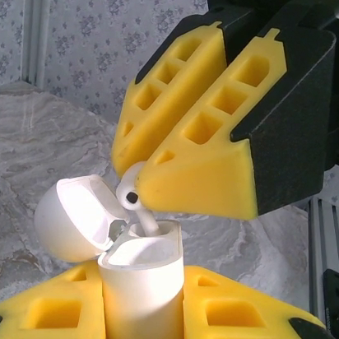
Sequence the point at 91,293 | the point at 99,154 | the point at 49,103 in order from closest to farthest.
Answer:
1. the point at 91,293
2. the point at 99,154
3. the point at 49,103

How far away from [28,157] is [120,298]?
51.7cm

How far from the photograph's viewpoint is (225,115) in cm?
9.1

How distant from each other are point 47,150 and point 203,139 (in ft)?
1.70

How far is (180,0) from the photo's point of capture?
635mm

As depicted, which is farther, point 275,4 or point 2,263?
point 2,263

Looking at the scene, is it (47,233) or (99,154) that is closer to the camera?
(47,233)

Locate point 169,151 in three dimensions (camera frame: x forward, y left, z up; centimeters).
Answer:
(9.5, 0.0, 0.5)

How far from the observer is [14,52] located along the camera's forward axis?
72.0cm

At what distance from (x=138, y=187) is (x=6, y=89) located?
727 mm

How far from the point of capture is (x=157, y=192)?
0.10m

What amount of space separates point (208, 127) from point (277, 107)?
2.0 cm

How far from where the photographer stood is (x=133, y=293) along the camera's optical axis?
72 mm

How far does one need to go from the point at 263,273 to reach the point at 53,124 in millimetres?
470

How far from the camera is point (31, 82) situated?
2.608ft

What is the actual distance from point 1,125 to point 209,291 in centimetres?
61.0

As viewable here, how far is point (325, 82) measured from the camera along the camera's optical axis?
0.09 metres

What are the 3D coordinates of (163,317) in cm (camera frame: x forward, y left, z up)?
(7.4, 0.1, -3.4)

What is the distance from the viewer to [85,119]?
0.69 m

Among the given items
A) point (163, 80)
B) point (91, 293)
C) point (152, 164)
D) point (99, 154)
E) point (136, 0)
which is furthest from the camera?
point (136, 0)

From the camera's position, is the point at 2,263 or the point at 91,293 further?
the point at 2,263

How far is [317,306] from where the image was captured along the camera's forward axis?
0.47 metres

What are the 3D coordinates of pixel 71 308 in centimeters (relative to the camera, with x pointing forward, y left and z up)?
(6.9, 2.2, -3.0)
